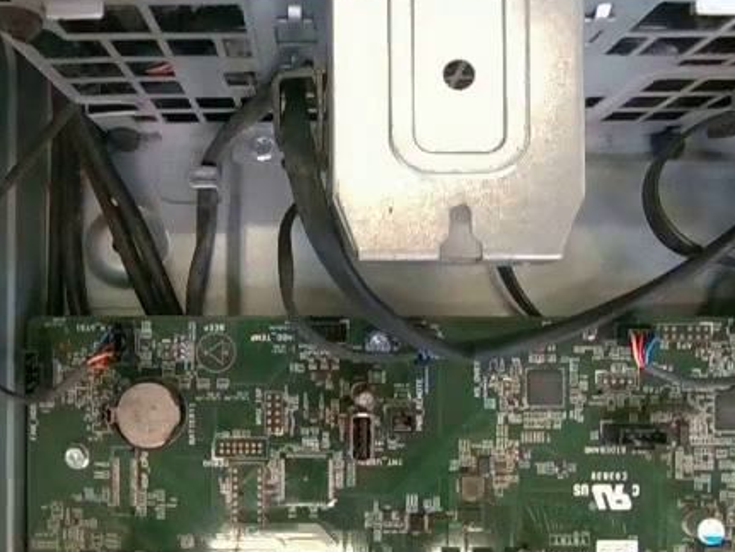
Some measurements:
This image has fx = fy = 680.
The z-distance from the camera to point [376, 530] is 21 centimetres.
Measured from the camera, the motherboard near [316, 471] is 21 centimetres away.
Point [224, 493] is at a depth of 20 centimetres.
A straight line from point [541, 488] to point [391, 425] would be 5 centimetres long.
Taking depth into account, point [196, 360] and the motherboard near [316, 471] are 5 centimetres apart.
In this image, the depth of point [347, 447] is roughly 21 centimetres.
Point [185, 481] lies at roughly 20 centimetres from the camera.
Relative to the camera, point [391, 425] sits at a depth of 21 centimetres.
